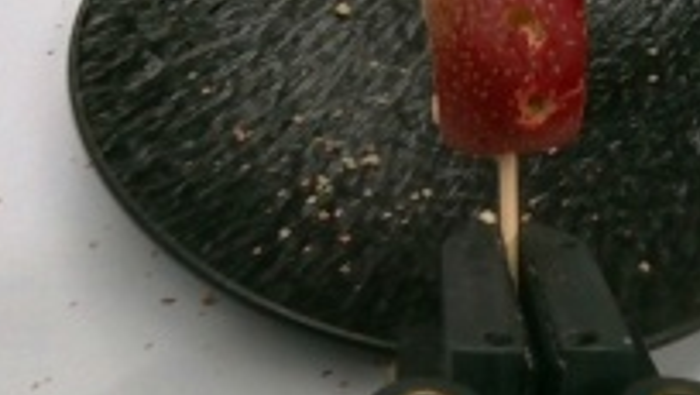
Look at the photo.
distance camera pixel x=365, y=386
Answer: Around 6.6 inches.
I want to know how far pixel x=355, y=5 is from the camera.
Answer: Close to 9.5 inches.
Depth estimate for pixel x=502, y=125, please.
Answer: 3.7 inches or so.
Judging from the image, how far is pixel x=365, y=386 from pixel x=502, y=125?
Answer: 3.6 inches
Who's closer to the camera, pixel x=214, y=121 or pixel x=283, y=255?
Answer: Pixel x=283, y=255 is the nearer one.
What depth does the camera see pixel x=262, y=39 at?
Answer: About 8.8 inches from the camera.
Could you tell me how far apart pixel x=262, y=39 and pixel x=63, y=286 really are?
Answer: approx 3.5 inches
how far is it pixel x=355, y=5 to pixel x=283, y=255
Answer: ~4.2 inches
